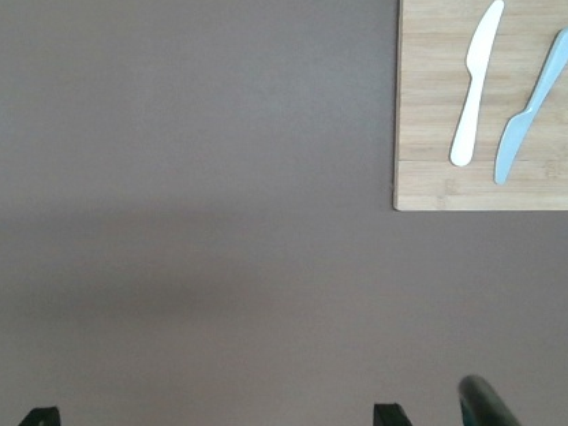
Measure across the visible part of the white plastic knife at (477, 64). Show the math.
True size ≈ 16.6 cm
Endpoints: (457, 164), (490, 5)
Apparent size = √((490 - 457)² + (164 - 5)²) = 162 px
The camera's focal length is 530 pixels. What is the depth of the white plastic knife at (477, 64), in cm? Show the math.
Depth = focal length · true size / apparent size = 530 · 16.6 / 162 = 54.3 cm
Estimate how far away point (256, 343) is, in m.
0.614
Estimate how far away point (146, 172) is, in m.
0.587
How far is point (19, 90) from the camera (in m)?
0.576
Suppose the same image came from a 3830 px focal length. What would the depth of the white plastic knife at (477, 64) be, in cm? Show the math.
Depth = focal length · true size / apparent size = 3830 · 16.6 / 162 = 392.5 cm
